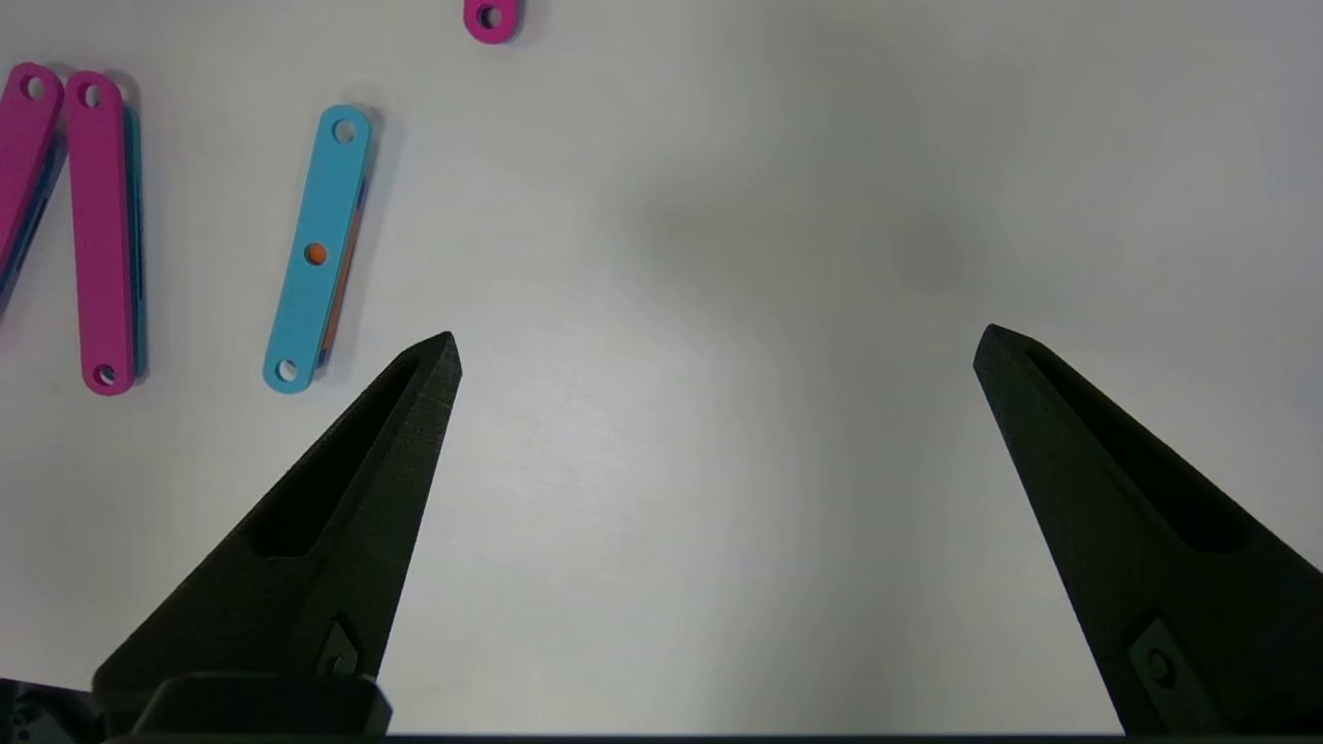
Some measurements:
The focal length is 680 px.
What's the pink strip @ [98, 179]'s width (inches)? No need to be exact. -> Approx. 1 inch.
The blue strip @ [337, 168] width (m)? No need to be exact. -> Approx. 0.02 metres.
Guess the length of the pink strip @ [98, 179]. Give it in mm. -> Approx. 128 millimetres.
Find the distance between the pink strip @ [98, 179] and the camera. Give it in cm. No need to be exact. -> Approx. 27 centimetres.
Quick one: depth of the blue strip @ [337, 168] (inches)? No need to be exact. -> Approx. 11 inches.
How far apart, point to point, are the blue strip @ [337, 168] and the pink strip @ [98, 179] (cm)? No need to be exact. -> Approx. 10 centimetres.
